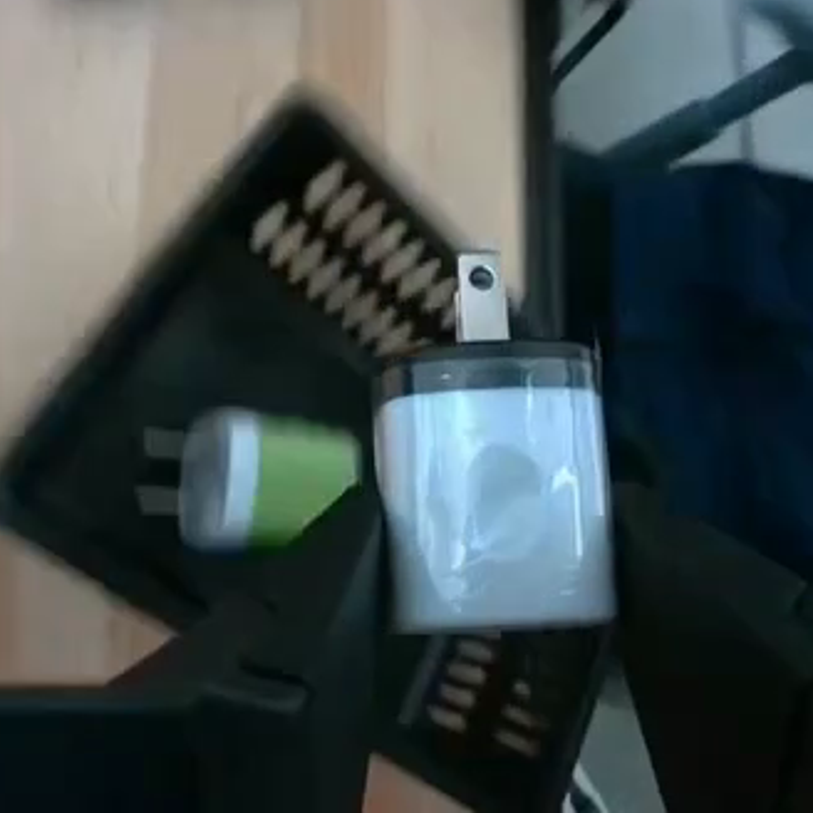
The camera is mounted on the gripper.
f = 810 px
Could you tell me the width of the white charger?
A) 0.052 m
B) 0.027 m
B)

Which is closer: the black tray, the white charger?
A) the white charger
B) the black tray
A)

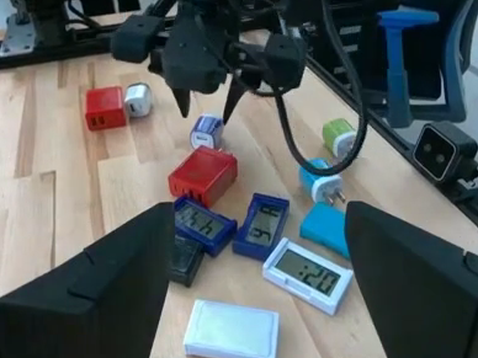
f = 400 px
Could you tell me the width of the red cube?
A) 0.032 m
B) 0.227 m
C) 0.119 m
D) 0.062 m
D)

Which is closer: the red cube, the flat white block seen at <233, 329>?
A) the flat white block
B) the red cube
A)

